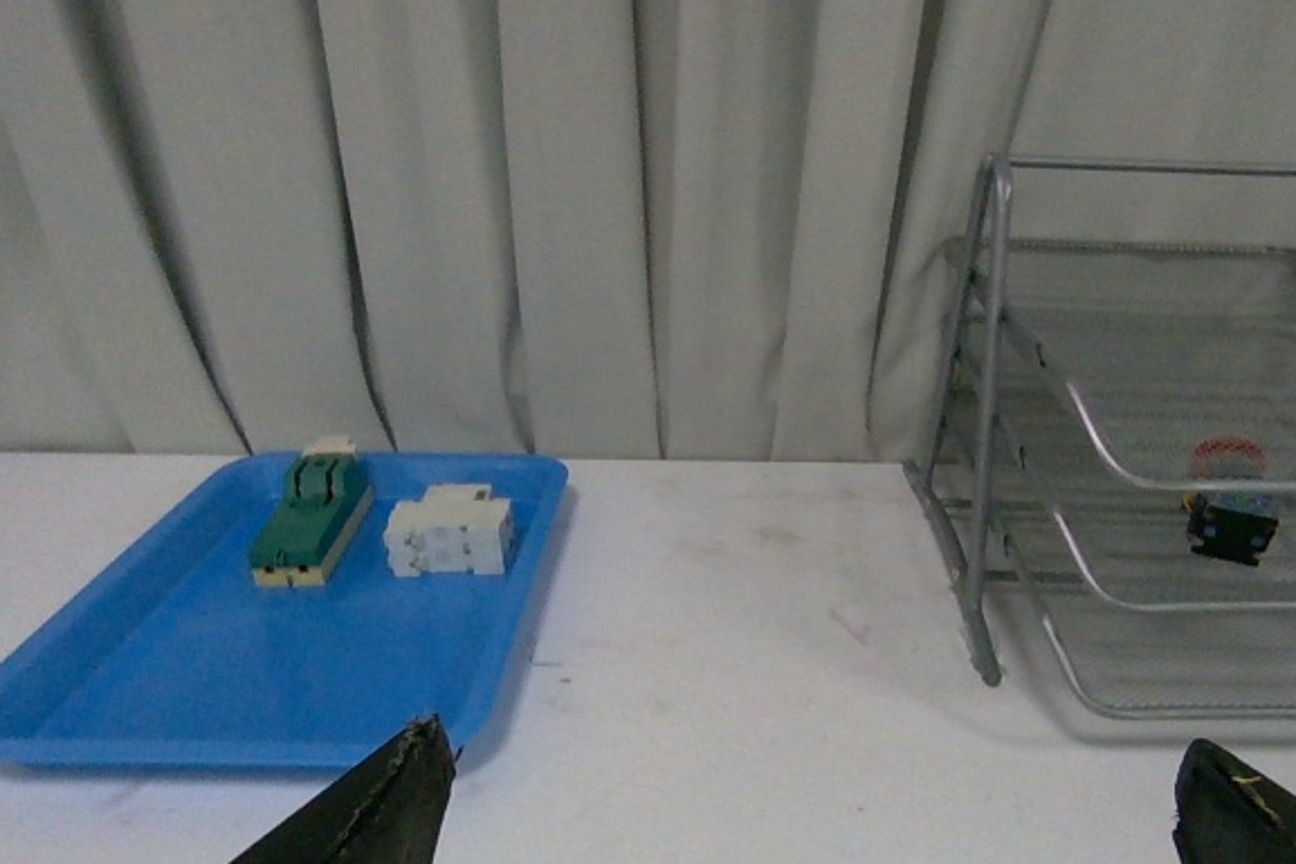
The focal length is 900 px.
How wide is the white block near <448, 535> where the fingers would close on it? Use cm. Roughly is fine.
Answer:
8 cm
Where along the depth axis is the green-topped block near <313, 519>, counting from the camera? Use cm. Roughly is fine.
Answer:
59 cm
Give me the range from the camera to the blue tray. Use cm. Roughly is fine.
Answer:
52 cm
